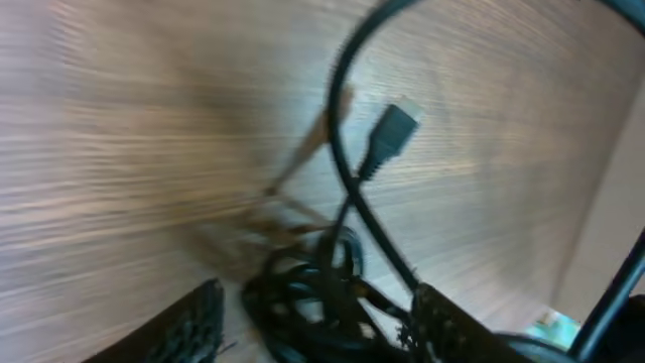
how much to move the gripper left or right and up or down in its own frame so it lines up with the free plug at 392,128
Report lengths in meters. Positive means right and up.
+0.038, +0.021
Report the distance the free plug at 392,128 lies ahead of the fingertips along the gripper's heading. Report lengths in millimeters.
100
